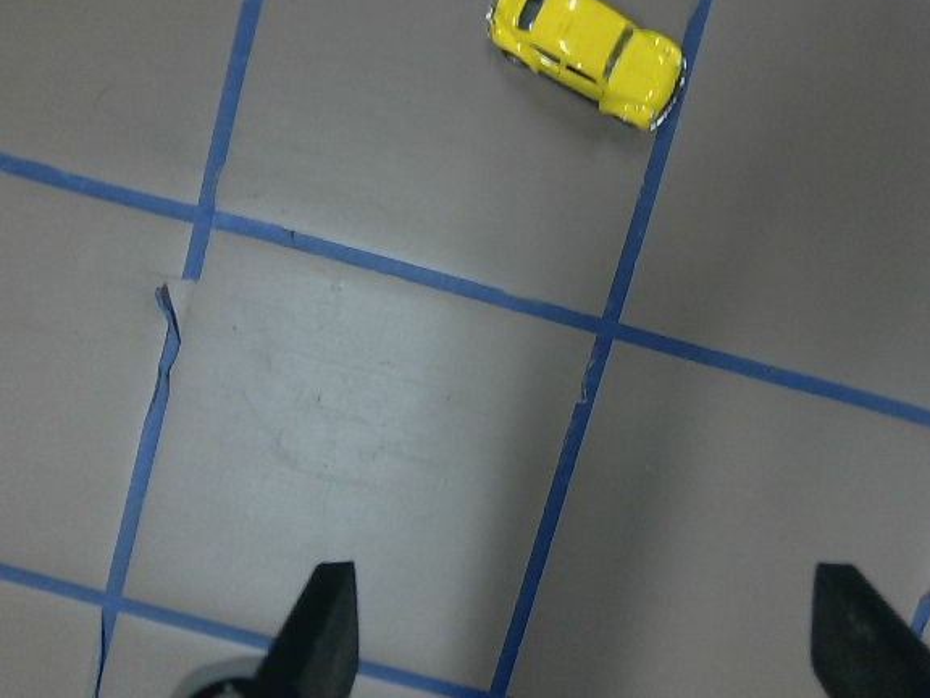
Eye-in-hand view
In gripper coordinates, the vertical delta from the gripper's pointing axis to the car at (551, 28) is 18 cm up.
From the lens, the car at (551, 28) is about 40 cm away.
